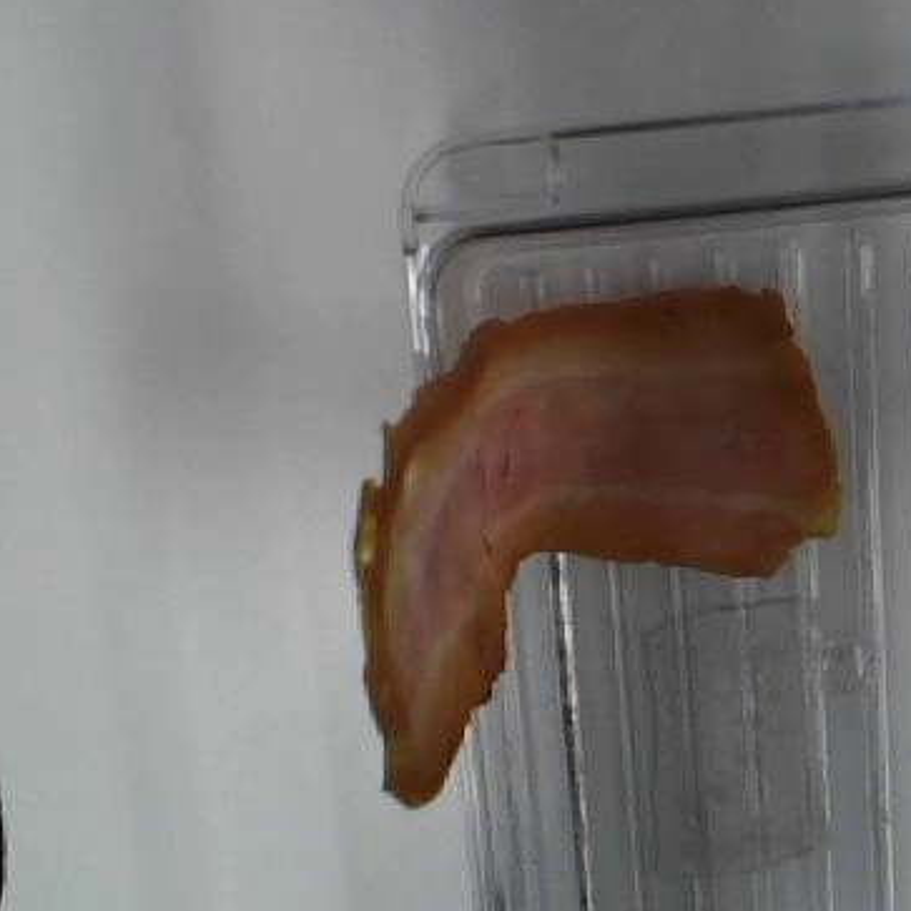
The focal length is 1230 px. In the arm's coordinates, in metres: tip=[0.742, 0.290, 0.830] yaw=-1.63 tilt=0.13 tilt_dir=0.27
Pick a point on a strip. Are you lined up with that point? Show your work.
Strip: pixel (636, 432)
Spot straight below the gripper: (503, 595)
Gap right in the picture ~ 0.021 m
Gap up in the picture ~ 0.014 m
Picture right, in the arm's axes = (cos(yaw), sin(yaw)) = (cos(-1.63), sin(-1.63)) = (-0.059, -0.998)
Picture up, in the arm's axes = (-sin(yaw), cos(yaw)) = (0.998, -0.059)
Move = gap right * picture right + gap up * picture up = 0.021 * (-0.059, -0.998) + 0.014 * (0.998, -0.059) = (0.013, -0.022) m
New position = tip + move = (0.742, 0.290) + (0.013, -0.022) = (0.755, 0.268) m
Distance to move = sqrt(0.013**2 + (-0.022)**2) = 0.026 m
Lined up (within 0.02 m)? 0.026 >= 0.02, so no
